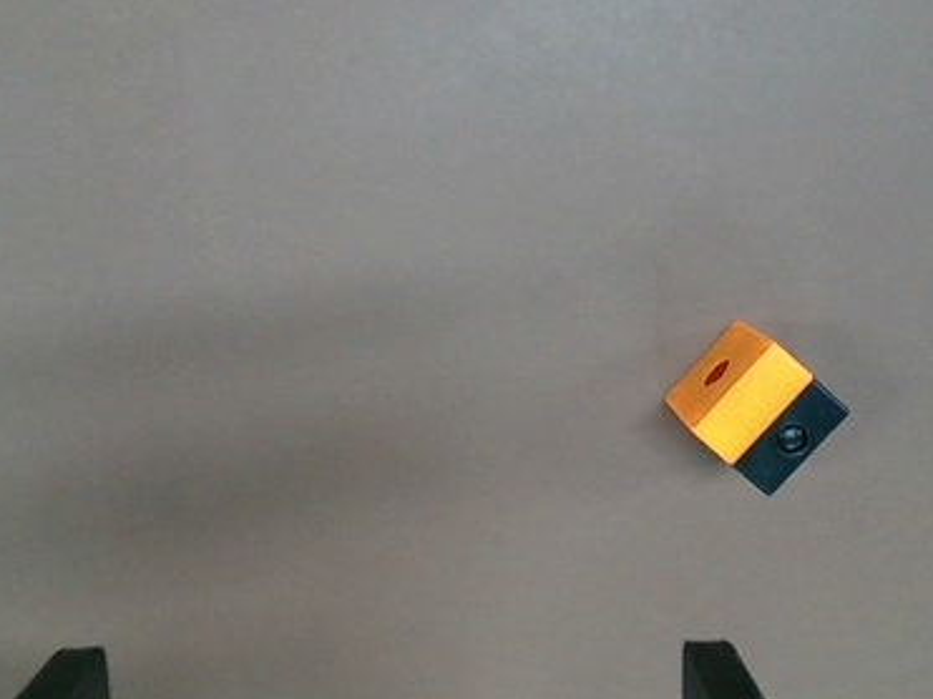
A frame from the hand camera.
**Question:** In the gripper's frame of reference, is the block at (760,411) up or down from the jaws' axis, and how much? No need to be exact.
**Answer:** You'd move 5 centimetres down.

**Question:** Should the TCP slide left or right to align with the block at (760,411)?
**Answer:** Hmm, right.

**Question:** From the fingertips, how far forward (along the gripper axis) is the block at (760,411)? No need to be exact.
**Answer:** Something like 40 centimetres.

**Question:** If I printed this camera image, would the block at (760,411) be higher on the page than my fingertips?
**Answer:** Yes.

